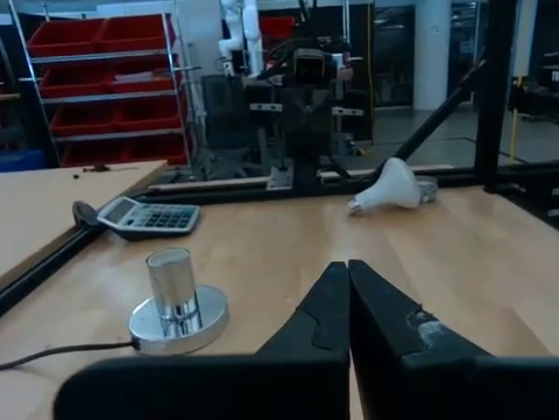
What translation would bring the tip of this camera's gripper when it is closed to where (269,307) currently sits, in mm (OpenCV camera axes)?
(-30, 86, 307)

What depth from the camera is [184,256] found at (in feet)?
1.227

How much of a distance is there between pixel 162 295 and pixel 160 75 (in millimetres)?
3324

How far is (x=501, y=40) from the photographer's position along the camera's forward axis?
634mm

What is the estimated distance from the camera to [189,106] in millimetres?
3614

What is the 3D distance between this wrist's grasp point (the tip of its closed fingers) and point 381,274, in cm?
37.0

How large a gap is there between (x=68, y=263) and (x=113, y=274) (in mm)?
98

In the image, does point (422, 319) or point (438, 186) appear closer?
point (422, 319)

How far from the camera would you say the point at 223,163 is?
4.059 m

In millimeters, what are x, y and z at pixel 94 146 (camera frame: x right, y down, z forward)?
(-1664, -576, 3575)

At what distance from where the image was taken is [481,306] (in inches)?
14.81

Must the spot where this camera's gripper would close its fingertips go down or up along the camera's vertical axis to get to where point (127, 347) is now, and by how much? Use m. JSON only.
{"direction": "down", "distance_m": 0.112}

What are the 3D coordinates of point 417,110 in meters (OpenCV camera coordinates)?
(2.056, -1.482, 5.450)

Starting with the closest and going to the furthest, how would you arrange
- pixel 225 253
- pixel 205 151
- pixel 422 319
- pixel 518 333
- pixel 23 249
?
pixel 422 319, pixel 518 333, pixel 225 253, pixel 23 249, pixel 205 151

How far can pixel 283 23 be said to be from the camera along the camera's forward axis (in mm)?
3651

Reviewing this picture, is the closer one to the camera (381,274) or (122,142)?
(381,274)

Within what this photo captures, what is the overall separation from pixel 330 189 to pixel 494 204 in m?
0.304

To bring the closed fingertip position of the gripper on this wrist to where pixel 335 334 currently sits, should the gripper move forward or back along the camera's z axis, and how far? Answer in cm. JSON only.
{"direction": "back", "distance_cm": 4.3}

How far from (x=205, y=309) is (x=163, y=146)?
3.421 metres

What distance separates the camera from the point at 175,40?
11.097ft

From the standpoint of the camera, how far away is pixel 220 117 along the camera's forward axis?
369.1 cm

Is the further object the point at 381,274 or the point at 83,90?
the point at 83,90

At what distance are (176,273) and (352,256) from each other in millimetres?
243

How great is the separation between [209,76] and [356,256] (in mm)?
3470

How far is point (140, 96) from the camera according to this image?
3.313m

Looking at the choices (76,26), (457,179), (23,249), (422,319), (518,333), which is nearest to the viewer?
(422,319)

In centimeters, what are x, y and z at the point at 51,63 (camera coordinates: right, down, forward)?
(-188.4, -121.7, 330.6)
